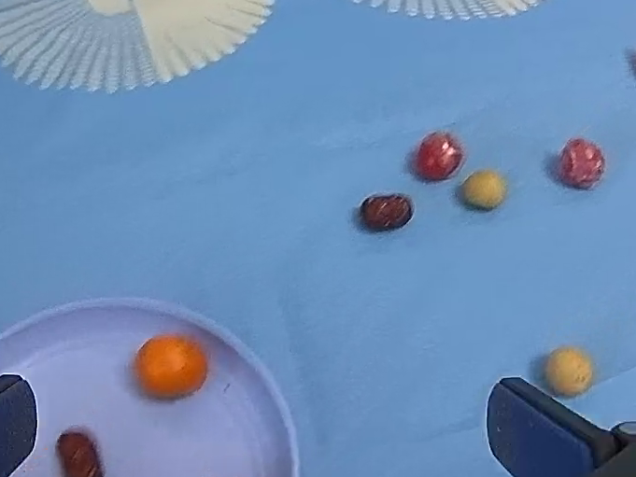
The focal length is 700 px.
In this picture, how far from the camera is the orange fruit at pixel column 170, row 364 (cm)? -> Roughly 34.4 cm.
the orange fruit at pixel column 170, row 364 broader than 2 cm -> yes
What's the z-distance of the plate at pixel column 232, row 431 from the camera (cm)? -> Looks like 34.5 cm.
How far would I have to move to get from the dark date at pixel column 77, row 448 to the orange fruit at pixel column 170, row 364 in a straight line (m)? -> Straight line: 0.065 m.
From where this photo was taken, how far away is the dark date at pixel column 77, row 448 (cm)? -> It's roughly 32.6 cm from the lens.
